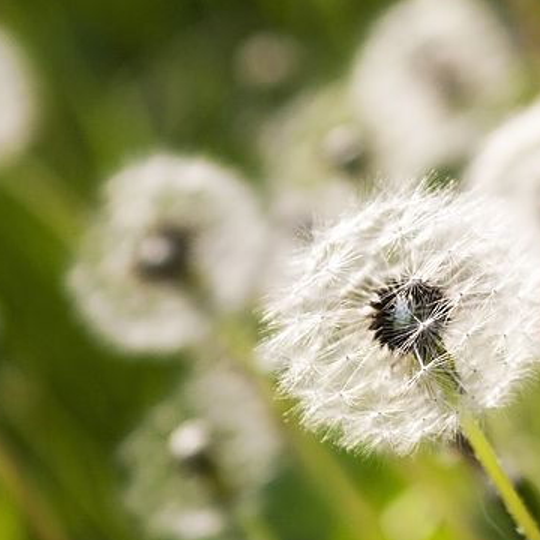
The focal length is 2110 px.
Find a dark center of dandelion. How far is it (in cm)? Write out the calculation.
Location: (410, 318)
Endpoints: (380, 290), (444, 350)
Span in the image = √((444 - 380)² + (350 - 290)²) = 88 px
True span ≈ 1.3 cm
Depth = focal length · true span / span in the image = 2110 · 1.3 / 88 = 31.2 cm
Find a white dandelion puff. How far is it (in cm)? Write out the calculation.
Location: (408, 318)
Endpoints: (282, 390), (528, 246)
Span in the image = √((528 - 282)² + (390 - 246)²) = 285 px
True span ≈ 4.2 cm
Depth = focal length · true span / span in the image = 2110 · 4.2 / 285 = 31.1 cm
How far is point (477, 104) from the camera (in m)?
0.565
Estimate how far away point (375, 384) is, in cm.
31.2
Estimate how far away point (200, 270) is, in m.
0.419
